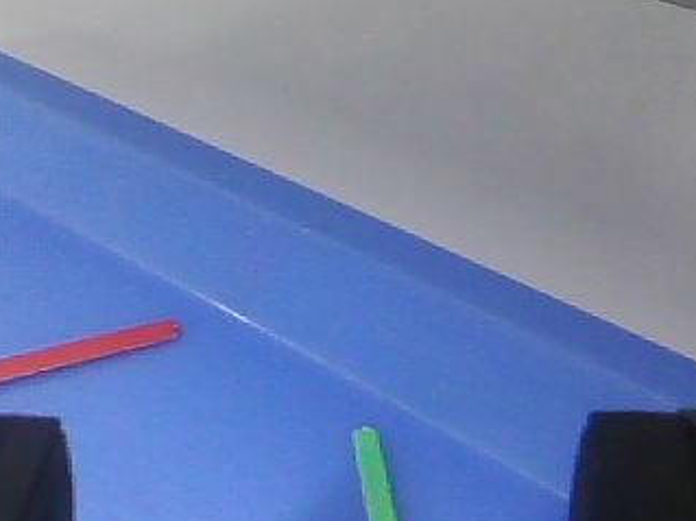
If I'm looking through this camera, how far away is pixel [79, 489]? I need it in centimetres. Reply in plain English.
I'd say 23.1 cm.
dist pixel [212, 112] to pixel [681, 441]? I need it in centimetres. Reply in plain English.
They're about 24.2 cm apart.
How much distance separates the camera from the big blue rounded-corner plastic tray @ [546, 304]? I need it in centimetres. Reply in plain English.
That's 22.6 cm.
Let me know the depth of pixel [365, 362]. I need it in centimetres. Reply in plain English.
Pixel [365, 362] sits about 24.6 cm away.
